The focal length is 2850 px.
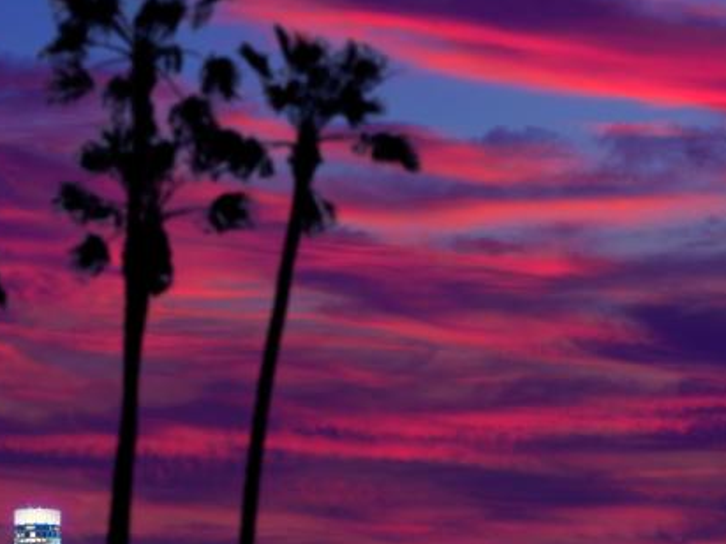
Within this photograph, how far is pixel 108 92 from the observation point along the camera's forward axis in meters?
50.4

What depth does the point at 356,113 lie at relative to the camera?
5169 cm

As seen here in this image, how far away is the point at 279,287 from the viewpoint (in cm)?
5253

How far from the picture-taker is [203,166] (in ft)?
166

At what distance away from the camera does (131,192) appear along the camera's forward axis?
1987 inches
